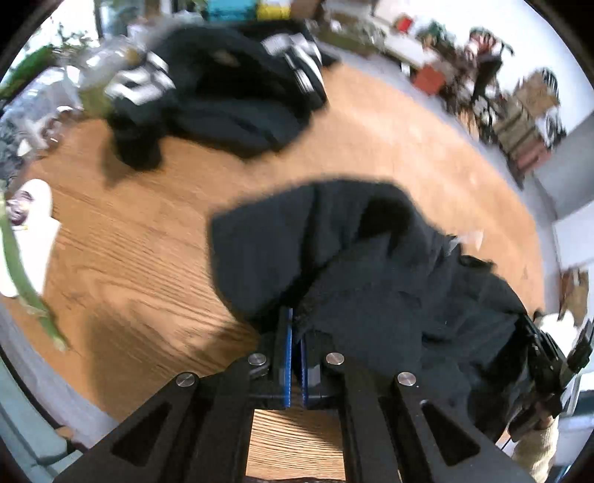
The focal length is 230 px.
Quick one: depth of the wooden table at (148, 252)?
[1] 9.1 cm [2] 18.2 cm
[2] 18.2 cm

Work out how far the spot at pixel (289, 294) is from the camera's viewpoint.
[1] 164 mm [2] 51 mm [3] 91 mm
[1] 164 mm

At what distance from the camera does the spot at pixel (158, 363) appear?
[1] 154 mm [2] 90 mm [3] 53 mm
[1] 154 mm

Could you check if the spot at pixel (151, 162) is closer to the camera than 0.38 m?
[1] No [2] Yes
[2] Yes

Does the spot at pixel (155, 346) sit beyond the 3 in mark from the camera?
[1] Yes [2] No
[1] Yes

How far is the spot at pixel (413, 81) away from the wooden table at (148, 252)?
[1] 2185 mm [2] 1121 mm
[1] 2185 mm

